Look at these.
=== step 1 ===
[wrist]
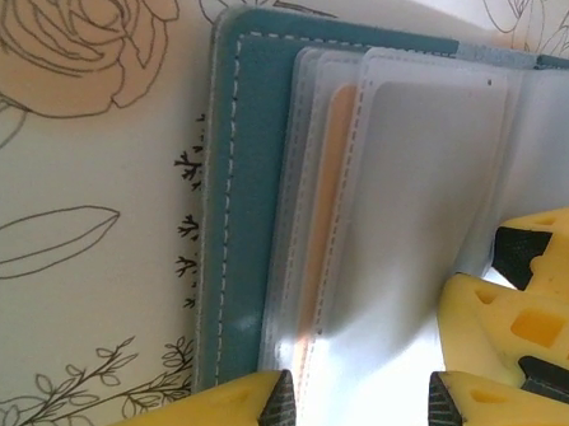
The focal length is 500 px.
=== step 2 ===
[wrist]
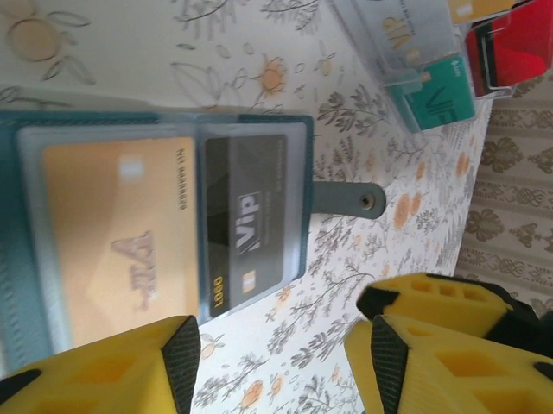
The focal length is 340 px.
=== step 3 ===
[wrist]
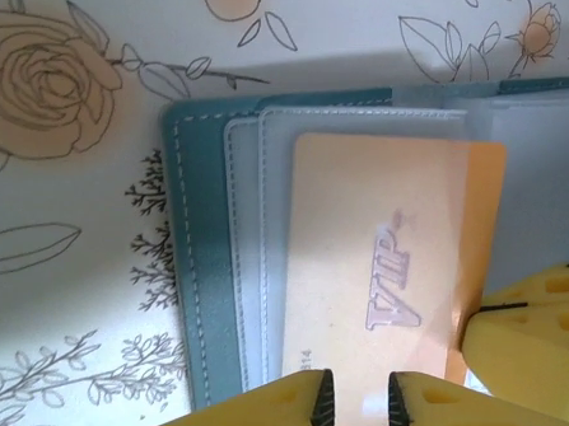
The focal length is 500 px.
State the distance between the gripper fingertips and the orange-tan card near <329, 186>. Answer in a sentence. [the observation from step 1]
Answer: Distance from the claw tips to the orange-tan card near <329, 186> is estimated at 4.0 centimeters.
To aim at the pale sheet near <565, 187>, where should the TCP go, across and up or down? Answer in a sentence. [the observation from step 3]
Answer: The planar move that aligns the end effector with the pale sheet near <565, 187> is 6.7 centimeters right and 0.9 centimeters up.
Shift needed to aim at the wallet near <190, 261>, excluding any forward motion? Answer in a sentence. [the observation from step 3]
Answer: Centering the claw on the wallet near <190, 261> means moving it 3.9 centimeters left and 1.3 centimeters up.
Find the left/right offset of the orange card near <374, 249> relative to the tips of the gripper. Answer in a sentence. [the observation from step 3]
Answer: The side offset from the fingertips to the orange card near <374, 249> works out to 0.4 centimeters right.
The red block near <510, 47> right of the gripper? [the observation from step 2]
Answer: Yes.
